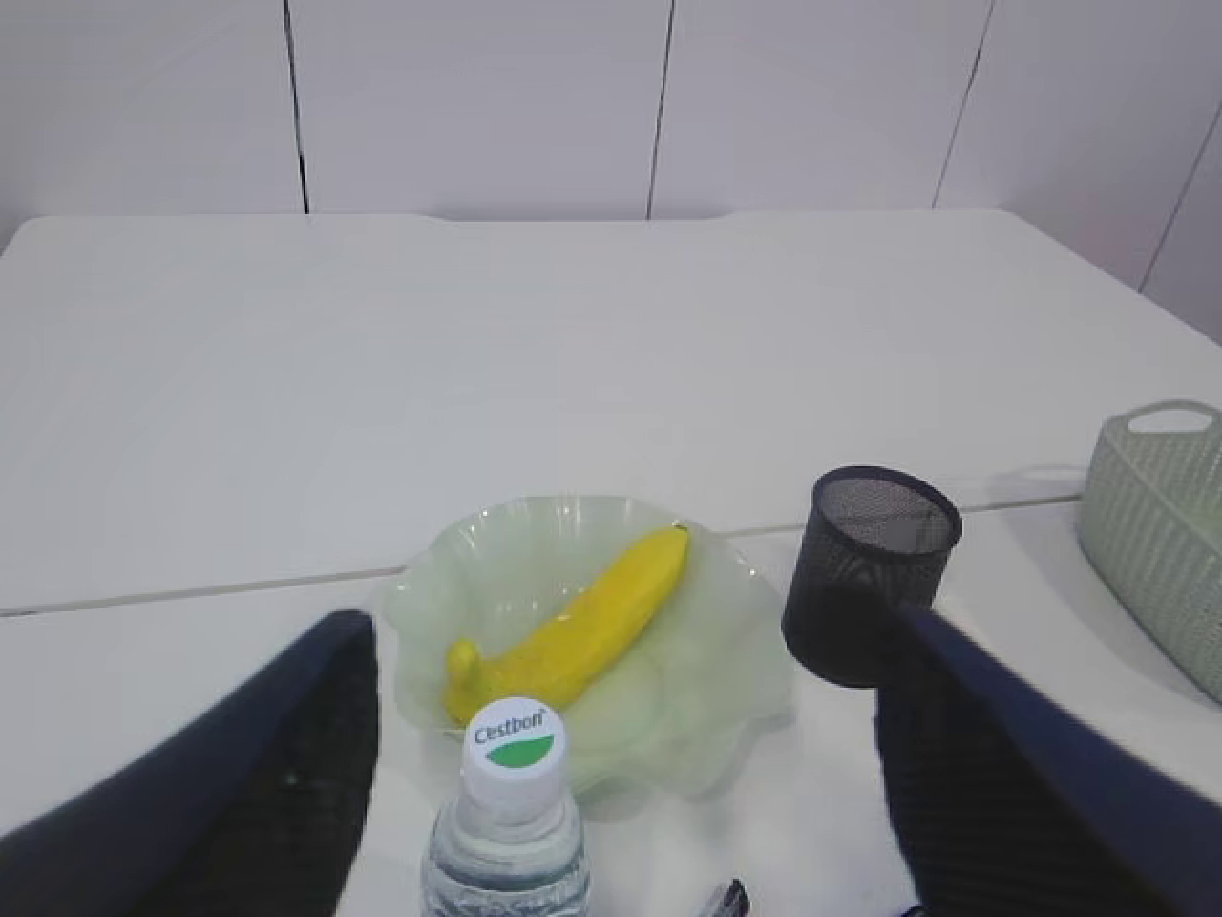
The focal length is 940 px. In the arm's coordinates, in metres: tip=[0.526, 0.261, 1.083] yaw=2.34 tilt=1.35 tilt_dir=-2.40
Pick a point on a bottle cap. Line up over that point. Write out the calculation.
Bottle cap: pixel (512, 734)
Going straight down, the gripper lands: below the picture
Error right in the picture ≈ -0.014 m
Error up in the picture ≈ 0.107 m
Picture right, in the arm's axes = (cos(yaw), sin(yaw)) = (cos(2.34), sin(2.34)) = (-0.696, 0.718)
Picture up, in the arm's axes = (-sin(yaw), cos(yaw)) = (-0.718, -0.696)
Move = error right * picture right + error up * picture up = -0.014 * (-0.696, 0.718) + 0.107 * (-0.718, -0.696) = (-0.067, -0.085) m
Goal = tip + move = (0.526, 0.261) + (-0.067, -0.085) = (0.459, 0.176) m
Length of the move = sqrt((-0.067)^2 + (-0.085)^2) = 0.108 m
Lined up before moving (within 0.02 m)? 0.108 >= 0.02, so no
